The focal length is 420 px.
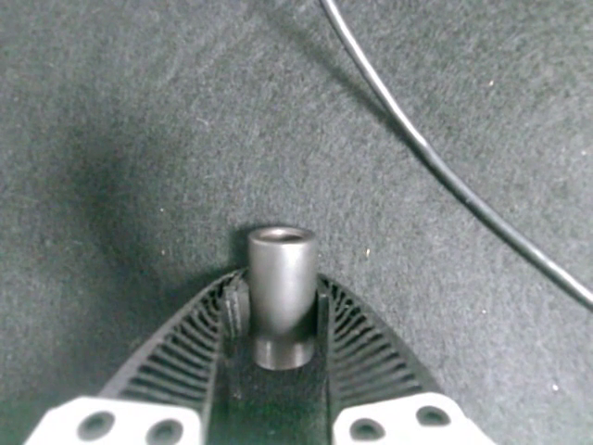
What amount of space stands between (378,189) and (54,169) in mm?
114

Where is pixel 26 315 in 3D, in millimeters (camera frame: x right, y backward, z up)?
(-95, -152, -36)

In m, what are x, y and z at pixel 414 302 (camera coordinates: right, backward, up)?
(0.036, -0.125, -0.026)

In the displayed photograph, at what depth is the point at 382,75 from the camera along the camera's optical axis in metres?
0.13

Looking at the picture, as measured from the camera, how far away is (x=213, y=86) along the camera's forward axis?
0.14 meters

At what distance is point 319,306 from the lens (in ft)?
0.38

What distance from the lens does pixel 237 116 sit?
136 millimetres

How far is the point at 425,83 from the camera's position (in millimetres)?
124

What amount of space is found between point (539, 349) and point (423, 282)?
3.5 cm

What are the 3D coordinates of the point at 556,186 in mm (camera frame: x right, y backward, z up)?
(73, -117, 8)

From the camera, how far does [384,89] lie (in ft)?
0.42

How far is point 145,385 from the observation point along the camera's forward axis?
8.3 cm

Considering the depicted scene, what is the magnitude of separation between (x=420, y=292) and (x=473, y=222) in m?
0.03

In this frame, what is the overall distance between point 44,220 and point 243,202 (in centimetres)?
7.5

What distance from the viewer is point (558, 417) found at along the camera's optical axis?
0.380 feet

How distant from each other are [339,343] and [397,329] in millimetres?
37

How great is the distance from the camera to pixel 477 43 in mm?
121
